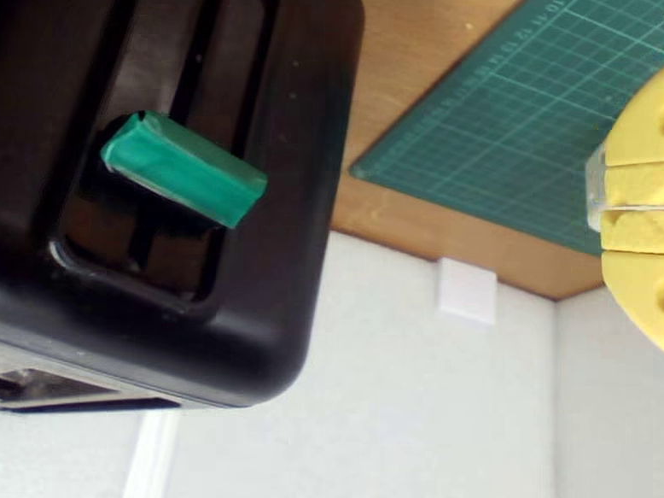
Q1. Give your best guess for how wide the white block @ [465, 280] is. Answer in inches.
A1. 2.9 inches

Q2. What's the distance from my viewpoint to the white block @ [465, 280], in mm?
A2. 746 millimetres

